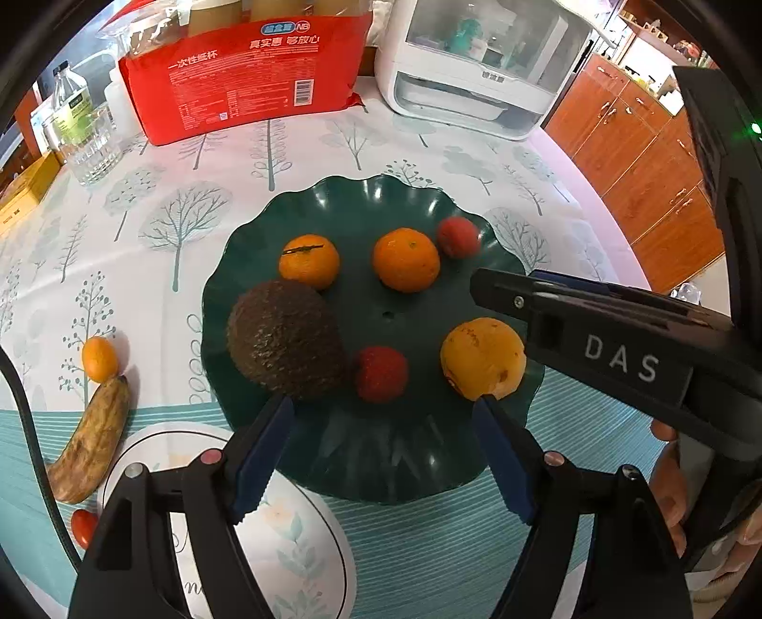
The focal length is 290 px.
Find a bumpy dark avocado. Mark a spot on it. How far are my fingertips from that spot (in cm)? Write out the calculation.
Where the fingertips would meet: pixel (379, 399), depth: about 13.1 cm
Bumpy dark avocado: pixel (284, 342), depth: about 13.6 cm
Forward = object depth - fingertip depth = 13.6 - 13.1 = 0.5 cm
Right of the fingertips: about -4.6 cm
Down from the fingertips: about -2.5 cm
Straight-line distance = sqrt(forward^2 + right^2 + down^2) = sqrt(0.5^2 + (-4.6)^2 + (-2.5)^2) = 5.3 cm
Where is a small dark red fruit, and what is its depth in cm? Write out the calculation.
Location: (379, 366)
Edges: (381, 346), (381, 403)
Size in the image = 403 - 346 = 57 px
Actual size: about 3.4 cm
Distance from the camera = focal length * actual size / size in the image = 290 * 3.4 / 57 = 17.3 cm
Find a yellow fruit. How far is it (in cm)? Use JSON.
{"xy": [482, 357], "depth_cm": 15.6}
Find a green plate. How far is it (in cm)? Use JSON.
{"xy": [411, 448], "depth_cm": 16.8}
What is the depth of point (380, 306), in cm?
20.4
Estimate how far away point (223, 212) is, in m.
0.220
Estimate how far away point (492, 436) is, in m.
0.093
